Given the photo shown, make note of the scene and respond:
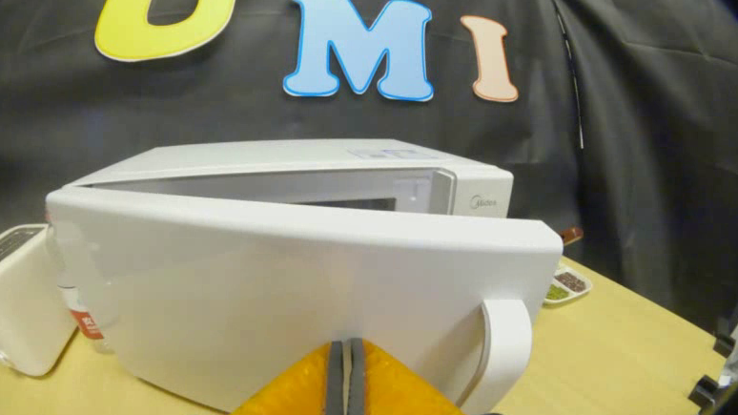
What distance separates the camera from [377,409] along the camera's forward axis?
8.5 centimetres

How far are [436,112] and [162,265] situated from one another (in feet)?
2.316

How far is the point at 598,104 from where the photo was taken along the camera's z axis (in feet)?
2.664

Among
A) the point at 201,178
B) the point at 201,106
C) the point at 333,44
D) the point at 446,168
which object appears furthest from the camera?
the point at 333,44

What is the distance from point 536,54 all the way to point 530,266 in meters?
1.064

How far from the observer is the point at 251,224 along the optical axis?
129 millimetres

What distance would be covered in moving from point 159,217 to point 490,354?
0.175 meters

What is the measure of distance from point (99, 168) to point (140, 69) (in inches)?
9.19

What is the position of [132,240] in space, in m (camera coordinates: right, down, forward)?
(-0.131, 0.022, 0.131)

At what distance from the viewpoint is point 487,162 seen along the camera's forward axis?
79.8 cm

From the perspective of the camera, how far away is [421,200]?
0.928 feet

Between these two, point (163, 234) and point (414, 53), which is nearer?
point (163, 234)

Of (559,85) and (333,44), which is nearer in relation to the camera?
(333,44)

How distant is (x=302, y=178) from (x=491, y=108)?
29.11 inches

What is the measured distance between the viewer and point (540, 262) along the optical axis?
0.134 m

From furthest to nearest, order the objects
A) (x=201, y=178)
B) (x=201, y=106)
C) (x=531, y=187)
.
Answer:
(x=531, y=187), (x=201, y=106), (x=201, y=178)

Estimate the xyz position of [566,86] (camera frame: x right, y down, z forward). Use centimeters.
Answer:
(77.0, -52.0, 90.4)

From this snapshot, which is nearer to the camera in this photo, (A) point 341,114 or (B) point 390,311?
(B) point 390,311

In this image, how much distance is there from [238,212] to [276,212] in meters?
0.018

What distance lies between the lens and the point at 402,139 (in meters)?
0.690

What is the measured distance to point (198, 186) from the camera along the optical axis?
19.9cm

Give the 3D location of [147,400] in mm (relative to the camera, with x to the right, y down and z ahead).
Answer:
(-241, 247, 203)

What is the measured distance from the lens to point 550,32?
84.1cm
